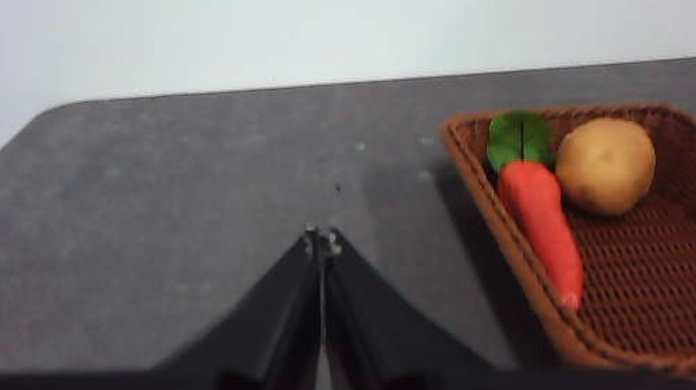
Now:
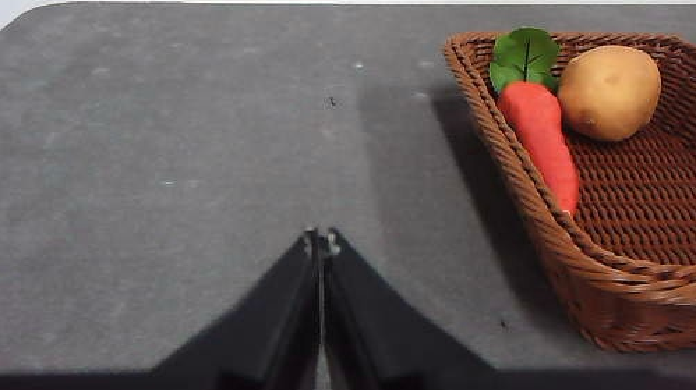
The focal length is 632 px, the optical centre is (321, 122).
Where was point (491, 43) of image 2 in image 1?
[487, 124]
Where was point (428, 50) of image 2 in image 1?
[429, 127]
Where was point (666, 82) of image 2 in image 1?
[660, 150]
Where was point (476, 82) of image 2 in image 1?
[474, 168]
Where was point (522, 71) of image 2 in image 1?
[519, 150]
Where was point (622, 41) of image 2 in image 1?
[614, 112]
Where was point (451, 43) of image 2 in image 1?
[447, 127]
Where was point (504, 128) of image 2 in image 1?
[503, 217]
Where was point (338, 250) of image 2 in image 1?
on the gripper
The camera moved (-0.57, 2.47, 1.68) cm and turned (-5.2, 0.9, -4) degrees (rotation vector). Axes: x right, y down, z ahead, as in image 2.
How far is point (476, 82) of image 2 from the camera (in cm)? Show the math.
Match in image 1: (474, 168)
Lens distortion: small
With the camera's turn undone = (474, 168) rotated by (5.2, -0.9, 4) degrees = (462, 121)
Shift in y = 121 - 82 = 39 px
Pixels from centre = 121 - 122 = -1 px
Depth = (focal length × move down - pixels from centre × move ahead) / shift = (632 × 2.47 - (-1) × 1.68) / 39 = (1561.04 - (-1.68)) / 39 = 1562.72 / 39 = 40.1 cm
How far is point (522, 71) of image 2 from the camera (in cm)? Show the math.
Match in image 1: (519, 150)
Lens distortion: small
With the camera's turn undone = (519, 150) rotated by (5.2, -0.9, 4) degrees = (508, 106)
Shift in y = 106 - 71 = 35 px
Pixels from centre = 106 - 122 = -16 px
Depth = (focal length × move down - pixels from centre × move ahead) / shift = (632 × 2.47 - (-16) × 1.68) / 35 = (1561.04 - (-26.88)) / 35 = 1587.92 / 35 = 45.4 cm
